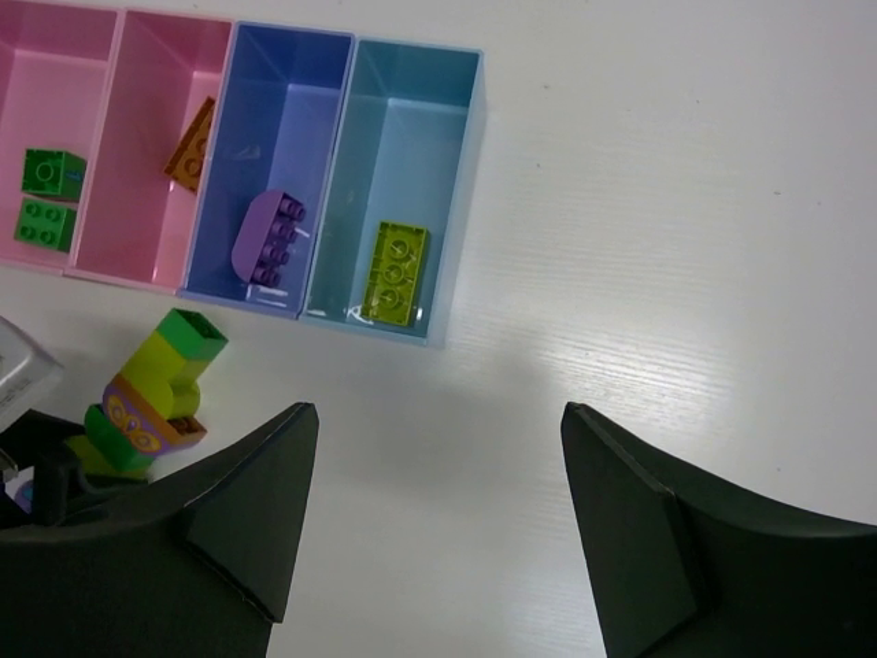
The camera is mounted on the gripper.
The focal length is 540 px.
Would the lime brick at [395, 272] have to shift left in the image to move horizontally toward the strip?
yes
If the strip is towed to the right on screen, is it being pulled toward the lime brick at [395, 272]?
yes
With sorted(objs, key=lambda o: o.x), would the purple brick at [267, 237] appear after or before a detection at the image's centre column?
before
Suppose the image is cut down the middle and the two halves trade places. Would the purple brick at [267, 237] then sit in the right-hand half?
yes
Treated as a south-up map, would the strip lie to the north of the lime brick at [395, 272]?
yes
